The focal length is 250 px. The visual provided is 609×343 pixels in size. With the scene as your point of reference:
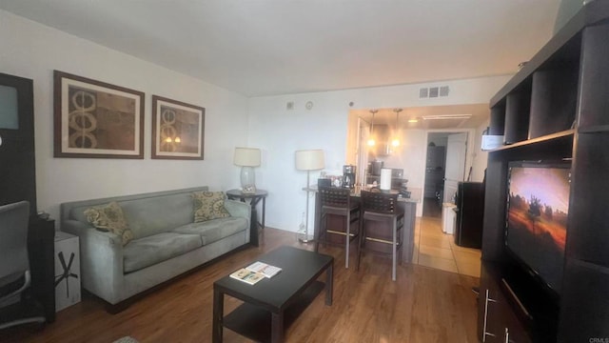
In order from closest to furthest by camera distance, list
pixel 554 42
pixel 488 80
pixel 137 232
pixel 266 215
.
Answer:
pixel 554 42, pixel 137 232, pixel 488 80, pixel 266 215

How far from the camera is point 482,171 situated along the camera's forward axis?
4629 millimetres

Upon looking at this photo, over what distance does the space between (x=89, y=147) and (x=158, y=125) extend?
811 millimetres

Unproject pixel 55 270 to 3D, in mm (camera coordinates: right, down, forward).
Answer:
(-2031, 804, 2021)

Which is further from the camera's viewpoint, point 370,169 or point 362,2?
point 370,169

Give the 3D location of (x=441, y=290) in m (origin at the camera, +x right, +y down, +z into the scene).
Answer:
(1.47, 1.27, 2.66)

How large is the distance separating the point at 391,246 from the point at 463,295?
1058 millimetres

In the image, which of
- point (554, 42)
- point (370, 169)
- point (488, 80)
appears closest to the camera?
point (554, 42)

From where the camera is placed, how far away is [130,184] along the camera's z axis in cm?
303

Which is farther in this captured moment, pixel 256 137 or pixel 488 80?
pixel 256 137

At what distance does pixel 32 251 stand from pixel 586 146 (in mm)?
3371

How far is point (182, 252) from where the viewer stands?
8.56 feet

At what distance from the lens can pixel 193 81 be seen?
12.2 ft

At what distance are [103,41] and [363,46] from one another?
270 centimetres

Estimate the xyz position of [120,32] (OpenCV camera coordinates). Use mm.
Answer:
(-1778, -1337, 2391)

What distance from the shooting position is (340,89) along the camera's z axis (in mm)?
4098

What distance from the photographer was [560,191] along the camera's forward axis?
1243 mm

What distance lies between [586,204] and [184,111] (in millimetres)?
3991

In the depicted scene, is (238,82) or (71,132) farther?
(238,82)

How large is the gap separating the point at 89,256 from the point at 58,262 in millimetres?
200

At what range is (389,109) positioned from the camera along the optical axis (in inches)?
155

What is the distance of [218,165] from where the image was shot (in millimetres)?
4270

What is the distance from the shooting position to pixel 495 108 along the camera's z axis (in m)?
2.06
